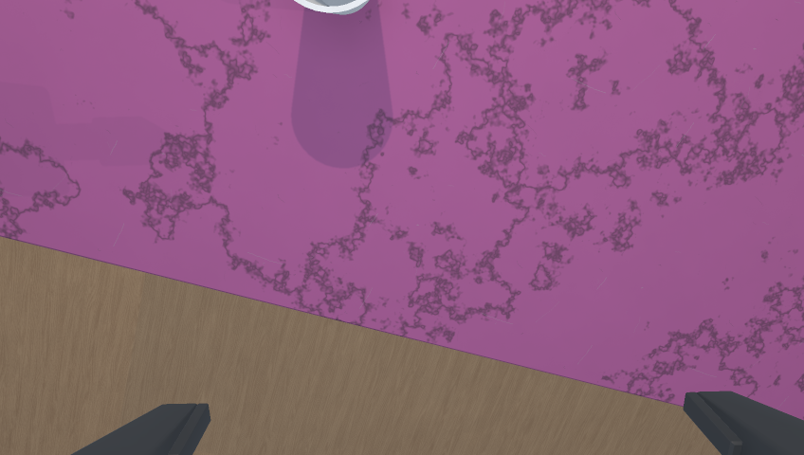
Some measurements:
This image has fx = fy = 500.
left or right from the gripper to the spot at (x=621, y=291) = right
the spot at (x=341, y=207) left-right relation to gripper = left
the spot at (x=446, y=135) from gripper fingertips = 292 millimetres
